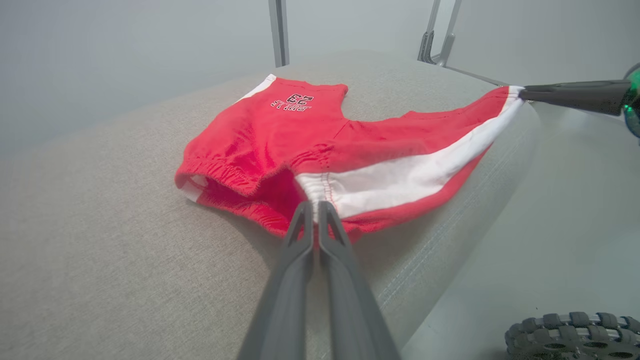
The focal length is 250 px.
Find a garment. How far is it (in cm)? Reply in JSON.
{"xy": [421, 159], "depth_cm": 18.8}
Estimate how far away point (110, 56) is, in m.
0.546
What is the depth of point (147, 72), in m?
0.611
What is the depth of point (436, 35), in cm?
130.6
